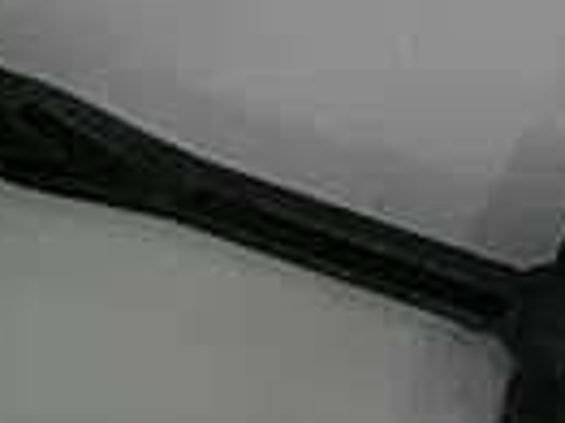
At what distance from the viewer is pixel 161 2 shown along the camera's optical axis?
18.9 centimetres

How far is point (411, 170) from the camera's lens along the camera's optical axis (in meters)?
0.199

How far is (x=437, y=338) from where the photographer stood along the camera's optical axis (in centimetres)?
20.9

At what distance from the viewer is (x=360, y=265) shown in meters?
0.191

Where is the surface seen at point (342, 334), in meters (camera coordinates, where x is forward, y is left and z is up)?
(0.208, -0.012, -0.026)

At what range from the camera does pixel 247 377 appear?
0.209 m

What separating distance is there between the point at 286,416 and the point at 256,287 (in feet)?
0.099

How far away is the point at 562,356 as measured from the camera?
189 millimetres

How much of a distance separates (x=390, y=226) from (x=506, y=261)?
0.030 meters

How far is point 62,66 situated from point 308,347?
80 mm

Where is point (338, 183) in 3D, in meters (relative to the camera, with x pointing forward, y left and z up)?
(0.200, -0.011, 0.006)

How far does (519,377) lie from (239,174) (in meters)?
0.070

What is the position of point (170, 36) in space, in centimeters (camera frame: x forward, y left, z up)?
(19.0, 2.3, 3.6)

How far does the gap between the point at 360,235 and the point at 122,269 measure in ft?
0.170

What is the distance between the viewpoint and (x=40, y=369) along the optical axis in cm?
20.7

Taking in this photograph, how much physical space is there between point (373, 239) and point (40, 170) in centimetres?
6.7

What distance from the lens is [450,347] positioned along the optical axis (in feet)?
0.686

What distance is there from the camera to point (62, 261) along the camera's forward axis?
0.660 ft
